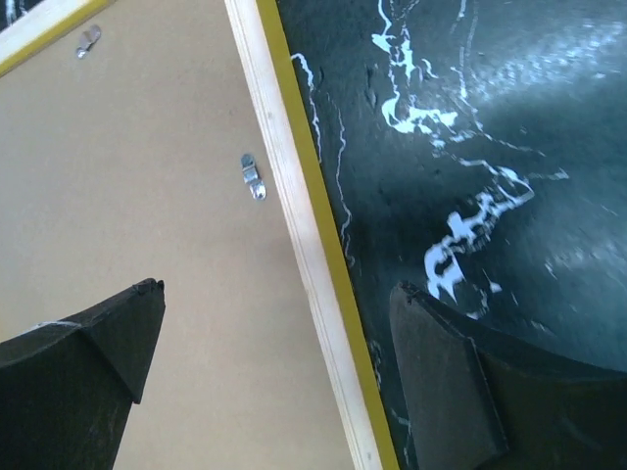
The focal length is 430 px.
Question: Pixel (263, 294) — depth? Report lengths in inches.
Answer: ~8.9 inches

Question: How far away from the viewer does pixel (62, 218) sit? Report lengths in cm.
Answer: ~27.5 centimeters

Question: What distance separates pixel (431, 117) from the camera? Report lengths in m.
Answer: ~0.181 meters

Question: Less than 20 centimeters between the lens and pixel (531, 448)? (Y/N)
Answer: Y

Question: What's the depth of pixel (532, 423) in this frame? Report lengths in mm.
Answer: ~63 millimeters

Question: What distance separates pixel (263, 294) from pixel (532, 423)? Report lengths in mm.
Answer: ~175 millimeters

